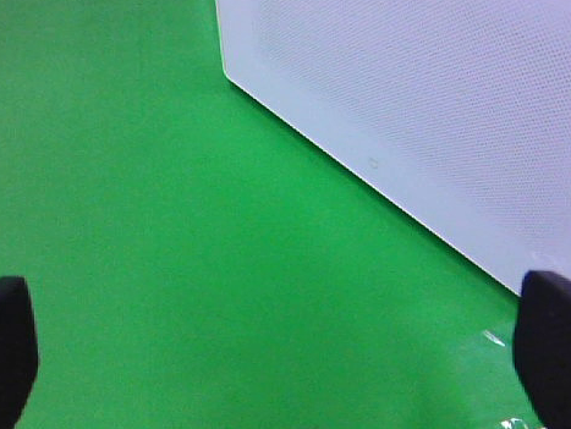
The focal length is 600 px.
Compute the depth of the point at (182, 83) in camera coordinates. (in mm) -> around 552 millimetres
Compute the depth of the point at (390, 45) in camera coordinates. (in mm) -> around 355 millimetres
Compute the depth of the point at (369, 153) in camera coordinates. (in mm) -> around 438 millimetres
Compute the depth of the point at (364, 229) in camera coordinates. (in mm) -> around 444 millimetres
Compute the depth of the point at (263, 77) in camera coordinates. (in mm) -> around 495 millimetres
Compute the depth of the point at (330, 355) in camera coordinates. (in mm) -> around 385 millimetres
